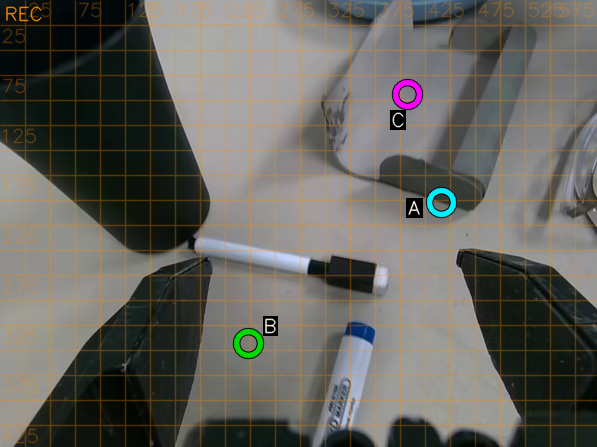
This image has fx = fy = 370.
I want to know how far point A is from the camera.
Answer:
0.200 m.
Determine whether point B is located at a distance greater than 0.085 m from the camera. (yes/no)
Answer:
Yes.
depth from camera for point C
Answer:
0.251 m.
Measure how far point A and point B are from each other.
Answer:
0.125 m.
